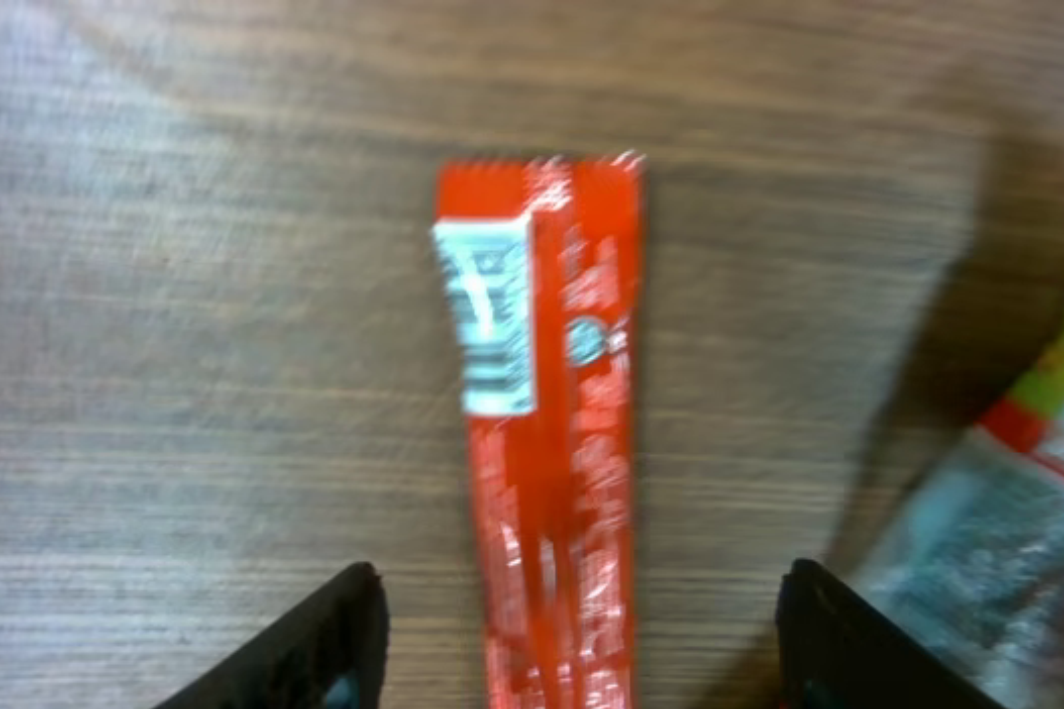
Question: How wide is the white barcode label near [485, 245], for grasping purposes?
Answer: That'd be about 1.3 cm.

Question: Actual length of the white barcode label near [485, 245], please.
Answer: About 3.3 cm.

